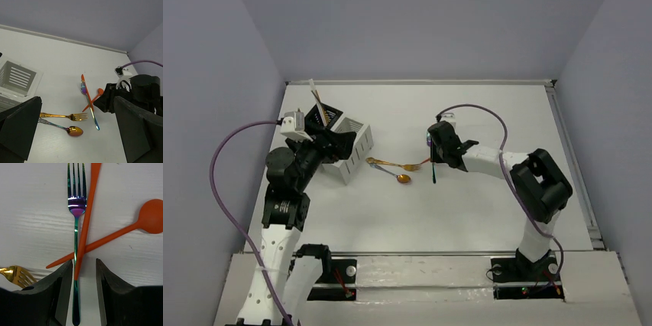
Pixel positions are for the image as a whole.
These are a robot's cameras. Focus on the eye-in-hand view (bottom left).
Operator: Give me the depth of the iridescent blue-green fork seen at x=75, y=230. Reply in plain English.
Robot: The distance between the camera and the iridescent blue-green fork seen at x=75, y=230 comes out to 173 millimetres.
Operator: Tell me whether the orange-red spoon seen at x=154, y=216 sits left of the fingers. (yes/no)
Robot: No.
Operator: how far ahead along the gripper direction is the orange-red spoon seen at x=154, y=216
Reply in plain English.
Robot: Counting only the direction the gripper points, the orange-red spoon seen at x=154, y=216 is ahead of the jaw tips by 46 millimetres.
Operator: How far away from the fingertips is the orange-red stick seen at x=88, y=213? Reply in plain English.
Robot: Measured at the fingertips, my distance to the orange-red stick seen at x=88, y=213 is 62 millimetres.
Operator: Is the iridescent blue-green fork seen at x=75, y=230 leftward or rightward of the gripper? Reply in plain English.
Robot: Relative to the gripper, the iridescent blue-green fork seen at x=75, y=230 is on the left.
